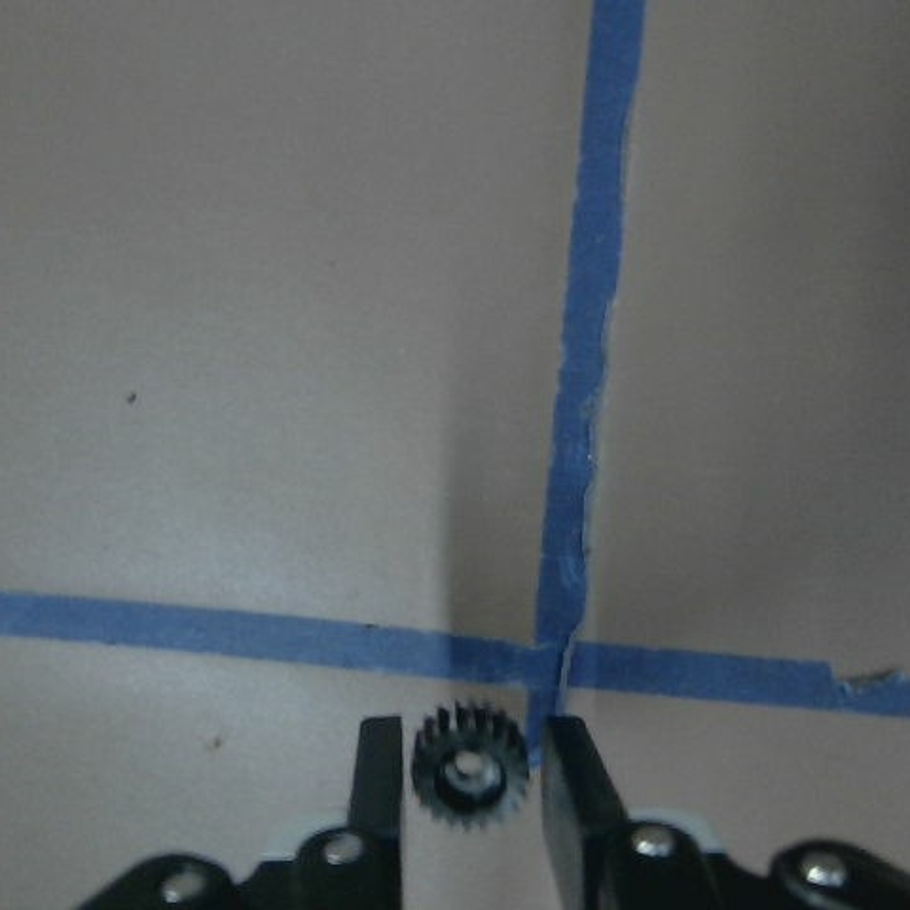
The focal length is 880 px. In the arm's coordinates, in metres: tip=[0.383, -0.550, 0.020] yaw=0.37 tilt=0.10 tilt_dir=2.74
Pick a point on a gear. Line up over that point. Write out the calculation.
Gear: at (469, 753)
Going straight down, the gripper lands at: (472, 760)
Gap right in the picture ~ -0.001 m
Gap up in the picture ~ 0.001 m
Picture right, in the arm's axes = (cos(yaw), sin(yaw)) = (cos(0.37), sin(0.37)) = (0.932, 0.362)
Picture up, in the arm's axes = (-sin(yaw), cos(yaw)) = (-0.362, 0.932)
Move = gap right * picture right + gap up * picture up = -0.001 * (0.932, 0.362) + 0.001 * (-0.362, 0.932) = (-0.001, 0.001) m
Goal = tip + move = (0.383, -0.550) + (-0.001, 0.001) = (0.382, -0.549) m
Length of the move = sqrt((-0.001)**2 + 0.001**2) = 0.001 m
Lined up already (within 0.02 m)? 0.001 < 0.02, so yes
